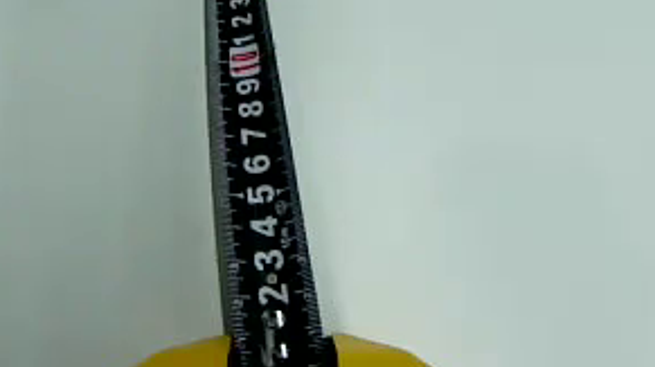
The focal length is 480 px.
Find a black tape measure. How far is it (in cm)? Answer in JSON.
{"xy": [268, 293], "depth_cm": 12.3}
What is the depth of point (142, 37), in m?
0.186
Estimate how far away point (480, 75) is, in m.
0.177
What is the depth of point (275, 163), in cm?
14.3
